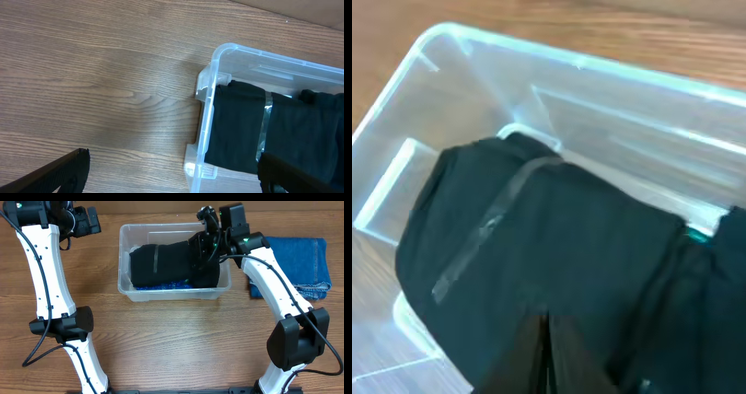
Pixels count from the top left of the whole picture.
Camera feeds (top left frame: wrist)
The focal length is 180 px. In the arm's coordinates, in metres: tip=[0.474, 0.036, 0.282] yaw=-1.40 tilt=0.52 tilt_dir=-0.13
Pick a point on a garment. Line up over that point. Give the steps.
Garment: at (236, 129)
Spot straight below the gripper: (150, 117)
Offset right in the picture: about 0.152 m
Offset up in the picture: about -0.015 m
Picture right, in the arm's axes = (cos(yaw), sin(yaw)) = (cos(-1.40), sin(-1.40)) = (0.170, -0.985)
Picture up, in the arm's axes = (-sin(yaw), cos(yaw)) = (0.985, 0.170)
Move = offset right * picture right + offset up * picture up = 0.152 * (0.170, -0.985) + (-0.015) * (0.985, 0.170) = (0.011, -0.152) m
New position = tip + move = (0.474, 0.036) + (0.011, -0.152) = (0.485, -0.116) m
Distance to move = sqrt(0.011^2 + (-0.152)^2) = 0.152 m
Lined up before the move (within 0.02 m)? 0.152 >= 0.02, so no
